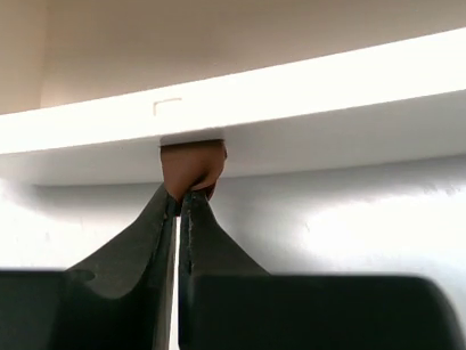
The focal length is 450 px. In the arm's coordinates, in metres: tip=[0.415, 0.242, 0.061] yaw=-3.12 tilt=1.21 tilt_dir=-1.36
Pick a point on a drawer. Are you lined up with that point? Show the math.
Drawer: pixel (338, 16)
Going straight down, the gripper lands at: (230, 211)
Gap right in the image ≈ 0.051 m
Gap up in the image ≈ 0.077 m
Image right, in the arm's axes = (cos(yaw), sin(yaw)) = (cos(-3.12), sin(-3.12)) = (-1.000, -0.022)
Image up, in the arm's axes = (-sin(yaw), cos(yaw)) = (0.022, -1.000)
Move = gap right × image right + gap up × image up = 0.051 × (-1.000, -0.022) + 0.077 × (0.022, -1.000) = (-0.049, -0.078) m
Target = tip + move = (0.415, 0.242) + (-0.049, -0.078) = (0.366, 0.164) m
Length of the move = √((-0.049)² + (-0.078)²) = 0.092 m
Lined up (within 0.02 m)? 0.092 ≥ 0.02, so no
